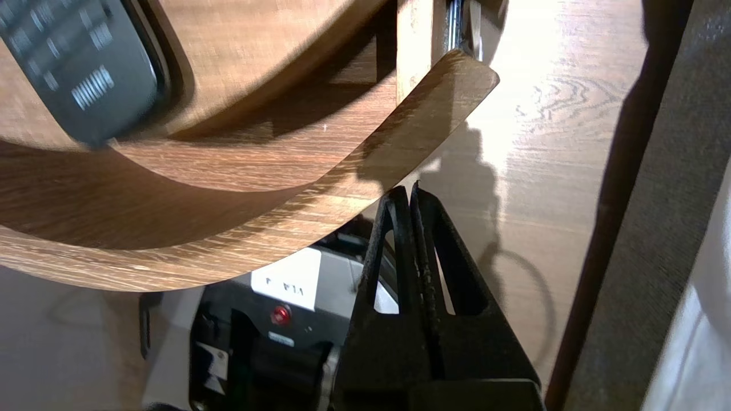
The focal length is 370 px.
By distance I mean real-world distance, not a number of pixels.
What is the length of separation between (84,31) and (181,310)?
0.634 meters

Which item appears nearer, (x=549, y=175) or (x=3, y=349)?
(x=549, y=175)

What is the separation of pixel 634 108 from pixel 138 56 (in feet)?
2.040

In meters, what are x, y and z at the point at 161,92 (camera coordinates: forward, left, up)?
(0.109, 0.062, 0.034)

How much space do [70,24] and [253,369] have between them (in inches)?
25.45

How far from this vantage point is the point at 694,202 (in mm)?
358

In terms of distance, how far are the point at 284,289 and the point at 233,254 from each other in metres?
0.487

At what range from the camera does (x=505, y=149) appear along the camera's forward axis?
59.0 centimetres

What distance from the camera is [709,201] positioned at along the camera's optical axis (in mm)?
335

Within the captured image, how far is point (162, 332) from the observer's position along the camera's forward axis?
25.90 inches

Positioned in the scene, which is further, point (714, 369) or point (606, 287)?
point (606, 287)

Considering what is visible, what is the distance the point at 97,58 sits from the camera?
0.343 ft

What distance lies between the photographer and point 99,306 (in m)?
1.024

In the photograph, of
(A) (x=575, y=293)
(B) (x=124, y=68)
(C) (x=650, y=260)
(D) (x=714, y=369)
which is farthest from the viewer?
(A) (x=575, y=293)

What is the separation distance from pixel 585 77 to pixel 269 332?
2.060 ft

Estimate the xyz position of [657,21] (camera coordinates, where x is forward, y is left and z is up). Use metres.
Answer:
(0.492, -0.390, 0.251)

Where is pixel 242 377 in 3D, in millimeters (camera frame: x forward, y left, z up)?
(651, 224, -304)

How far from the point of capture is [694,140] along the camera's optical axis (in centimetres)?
37.7

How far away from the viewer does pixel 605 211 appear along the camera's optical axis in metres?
0.574

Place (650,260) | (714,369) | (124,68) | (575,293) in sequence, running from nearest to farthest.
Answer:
(124,68) → (714,369) → (650,260) → (575,293)

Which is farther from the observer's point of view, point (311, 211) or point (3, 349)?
point (3, 349)

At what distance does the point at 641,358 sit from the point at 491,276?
0.280 m

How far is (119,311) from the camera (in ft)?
3.348
